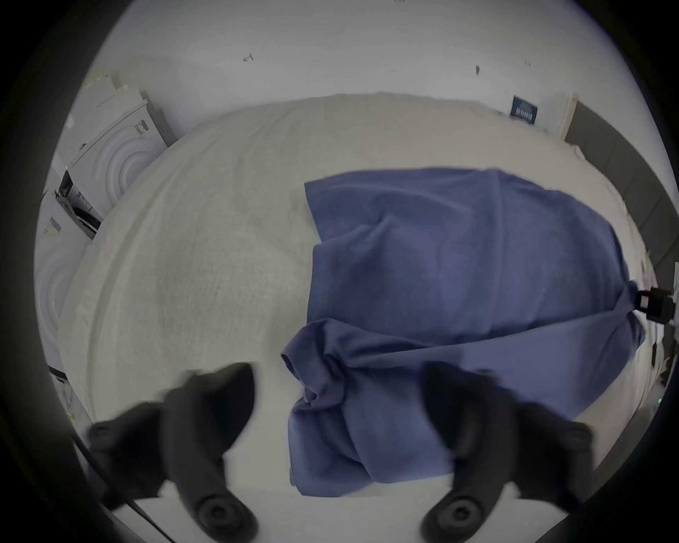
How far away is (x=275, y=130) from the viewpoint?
0.372m

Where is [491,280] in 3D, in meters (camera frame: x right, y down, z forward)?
(0.138, 0.008, 0.150)

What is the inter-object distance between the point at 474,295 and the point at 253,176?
32.5 cm

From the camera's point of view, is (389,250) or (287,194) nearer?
(389,250)

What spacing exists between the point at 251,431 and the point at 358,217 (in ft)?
0.699

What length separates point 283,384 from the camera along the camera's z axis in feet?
0.445

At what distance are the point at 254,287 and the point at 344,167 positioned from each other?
197 millimetres

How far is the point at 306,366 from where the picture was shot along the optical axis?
119 mm

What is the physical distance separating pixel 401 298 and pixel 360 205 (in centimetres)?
9.9

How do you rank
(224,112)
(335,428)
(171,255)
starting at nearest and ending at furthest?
(335,428)
(171,255)
(224,112)

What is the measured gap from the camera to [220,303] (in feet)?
0.564

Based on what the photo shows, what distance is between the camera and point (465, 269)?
0.164 metres

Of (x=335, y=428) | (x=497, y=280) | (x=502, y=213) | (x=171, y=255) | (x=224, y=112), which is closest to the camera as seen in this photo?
(x=335, y=428)

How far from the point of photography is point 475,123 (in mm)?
362

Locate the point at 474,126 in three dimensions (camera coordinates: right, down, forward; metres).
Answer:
(0.346, -0.377, 0.348)

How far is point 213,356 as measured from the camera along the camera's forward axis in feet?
0.483

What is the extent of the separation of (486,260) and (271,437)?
0.796ft

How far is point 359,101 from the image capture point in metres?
0.465

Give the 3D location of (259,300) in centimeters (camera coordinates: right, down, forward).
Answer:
(-7.3, 2.6, 17.1)

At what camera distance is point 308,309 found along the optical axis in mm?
155

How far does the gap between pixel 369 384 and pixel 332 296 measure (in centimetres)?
7.2

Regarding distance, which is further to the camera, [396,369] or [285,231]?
[285,231]

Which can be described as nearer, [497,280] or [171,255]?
[497,280]
